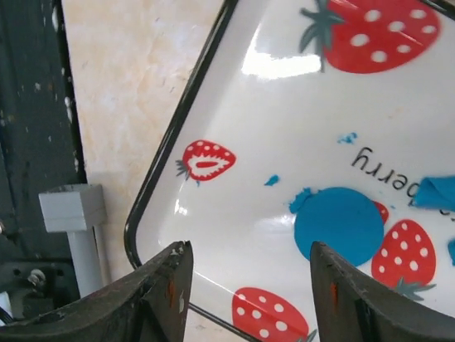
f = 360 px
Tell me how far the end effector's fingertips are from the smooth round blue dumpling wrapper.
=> 127 mm away.
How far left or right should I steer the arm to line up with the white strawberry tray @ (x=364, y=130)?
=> Just about 77 mm to the right.
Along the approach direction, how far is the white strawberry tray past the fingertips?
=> About 114 mm, forward only.
